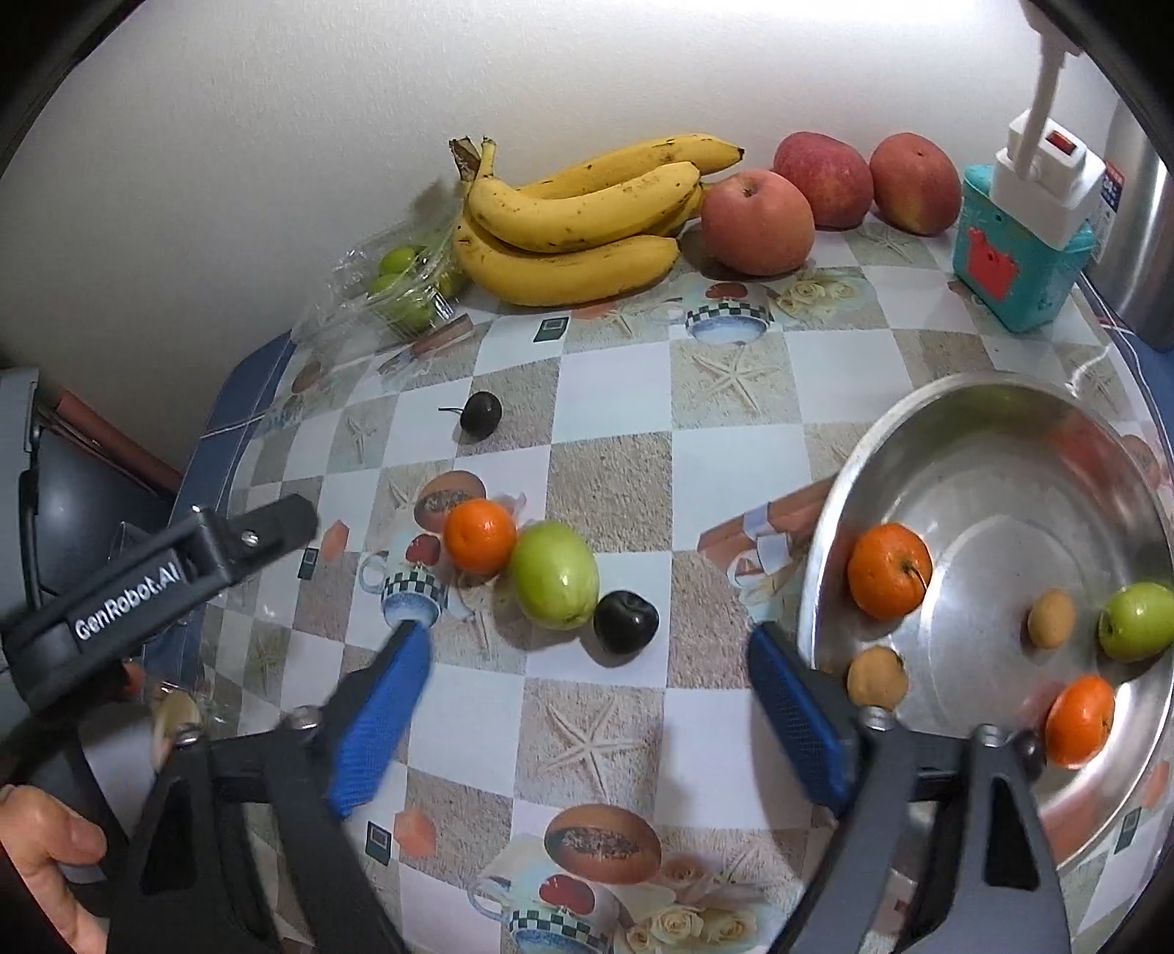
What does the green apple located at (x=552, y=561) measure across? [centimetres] Close to 3.5 cm.
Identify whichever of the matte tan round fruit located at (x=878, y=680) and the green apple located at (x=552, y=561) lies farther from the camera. It's the green apple.
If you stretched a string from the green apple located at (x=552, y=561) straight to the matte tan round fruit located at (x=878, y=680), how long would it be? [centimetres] About 13.4 cm, straight-line.
